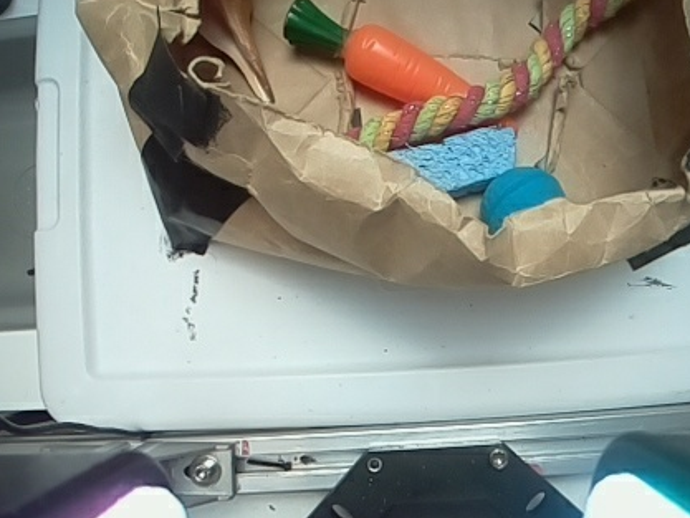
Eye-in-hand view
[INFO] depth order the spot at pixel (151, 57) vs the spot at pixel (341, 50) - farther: spot at pixel (341, 50)
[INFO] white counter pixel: (411, 333)
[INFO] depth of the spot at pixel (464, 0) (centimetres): 29.9
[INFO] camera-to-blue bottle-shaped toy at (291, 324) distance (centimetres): Not found.
